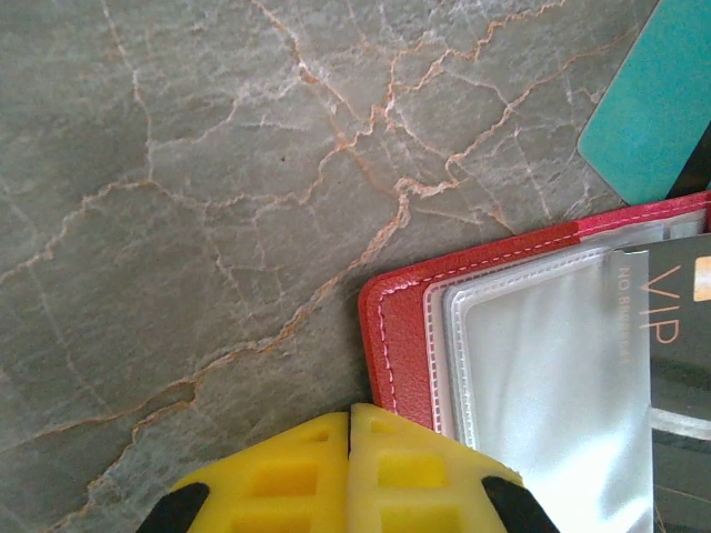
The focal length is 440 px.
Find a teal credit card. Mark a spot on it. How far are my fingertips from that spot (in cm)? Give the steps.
Where the fingertips would meet: at (355, 429), depth: about 9.4 cm
Teal credit card: at (646, 139), depth: about 10.8 cm
Forward = object depth - fingertip depth = 10.8 - 9.4 = 1.4 cm
Right of the fingertips: about 7.2 cm
Down from the fingertips: about -6.7 cm
Distance = sqrt(forward^2 + right^2 + down^2) = sqrt(1.4^2 + 7.2^2 + (-6.7)^2) = 9.9 cm
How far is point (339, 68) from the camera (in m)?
0.08
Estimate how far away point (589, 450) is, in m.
0.11
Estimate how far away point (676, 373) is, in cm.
11.1
